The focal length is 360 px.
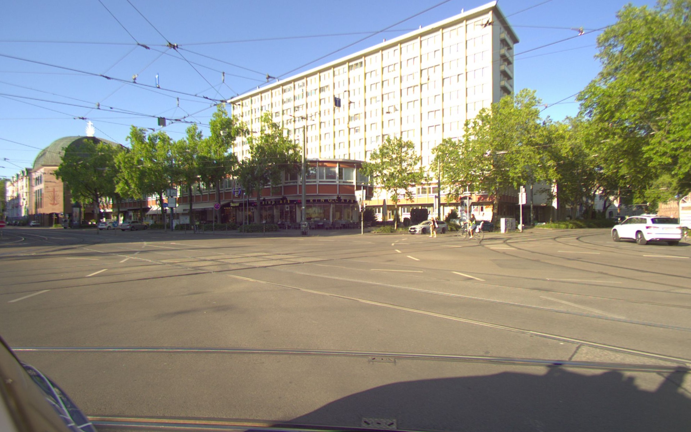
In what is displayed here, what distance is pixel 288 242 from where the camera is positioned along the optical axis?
35.0 ft

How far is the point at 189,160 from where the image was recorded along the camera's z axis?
48184mm

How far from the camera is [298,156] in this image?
131 feet

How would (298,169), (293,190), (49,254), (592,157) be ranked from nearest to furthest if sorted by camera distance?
(49,254) → (298,169) → (293,190) → (592,157)

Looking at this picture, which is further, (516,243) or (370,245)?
(516,243)

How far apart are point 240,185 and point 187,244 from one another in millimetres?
41176

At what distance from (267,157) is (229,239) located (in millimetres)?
28340

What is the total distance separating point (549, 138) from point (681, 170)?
51.5 metres

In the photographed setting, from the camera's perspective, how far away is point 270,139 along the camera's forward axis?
39.4 m

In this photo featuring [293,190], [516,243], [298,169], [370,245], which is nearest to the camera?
[370,245]

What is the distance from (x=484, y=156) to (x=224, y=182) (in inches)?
1423

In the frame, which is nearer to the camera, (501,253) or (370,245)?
(501,253)

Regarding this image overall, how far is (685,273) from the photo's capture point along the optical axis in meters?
6.00

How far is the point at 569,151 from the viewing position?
55.6 m

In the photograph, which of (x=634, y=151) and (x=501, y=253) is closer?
(x=501, y=253)

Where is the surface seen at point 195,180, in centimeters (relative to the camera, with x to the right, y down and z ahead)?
(-2327, -545, 5795)

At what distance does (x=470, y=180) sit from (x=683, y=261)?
47688mm

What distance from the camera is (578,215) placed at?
58.7 m

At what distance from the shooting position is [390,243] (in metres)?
10.7

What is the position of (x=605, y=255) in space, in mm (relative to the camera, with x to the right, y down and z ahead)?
(6089, 913, 8248)

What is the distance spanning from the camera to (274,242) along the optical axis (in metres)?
10.7

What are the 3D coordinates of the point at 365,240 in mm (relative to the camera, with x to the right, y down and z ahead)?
(815, 798, 11428)

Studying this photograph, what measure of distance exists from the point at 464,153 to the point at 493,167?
290 inches
